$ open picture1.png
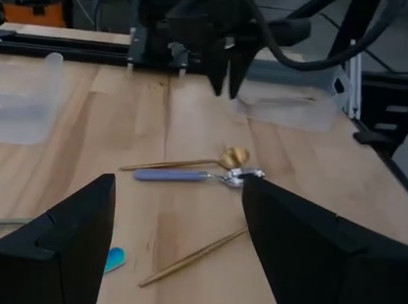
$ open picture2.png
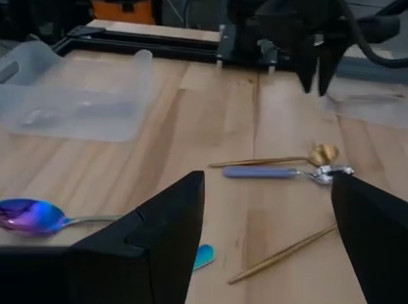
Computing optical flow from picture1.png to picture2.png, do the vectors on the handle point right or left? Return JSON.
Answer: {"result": "right"}
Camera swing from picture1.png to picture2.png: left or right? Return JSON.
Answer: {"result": "left"}
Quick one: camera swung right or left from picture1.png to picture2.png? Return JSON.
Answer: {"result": "left"}
